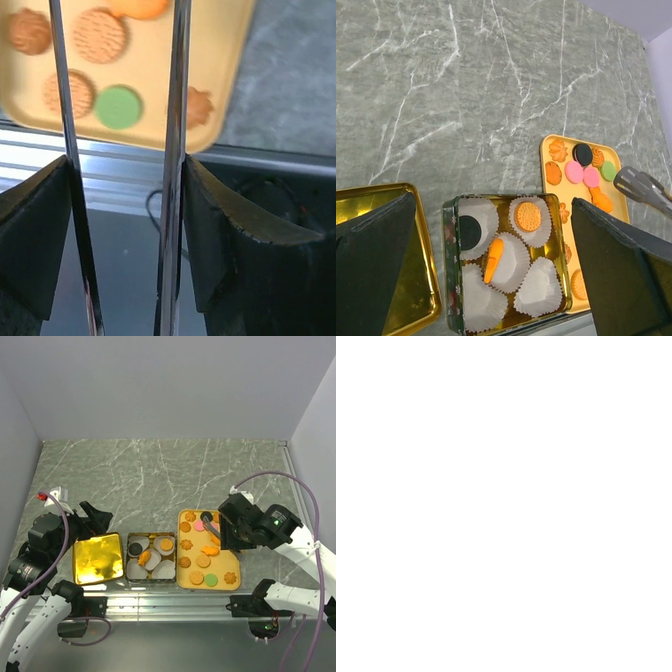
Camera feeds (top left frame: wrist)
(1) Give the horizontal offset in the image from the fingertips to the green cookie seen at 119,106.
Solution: Left by 1.5 centimeters
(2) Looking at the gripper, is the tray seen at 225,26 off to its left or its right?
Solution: Right
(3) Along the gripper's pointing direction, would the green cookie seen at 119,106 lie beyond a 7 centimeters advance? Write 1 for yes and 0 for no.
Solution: 1
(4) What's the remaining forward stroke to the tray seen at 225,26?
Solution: 17.8 centimeters
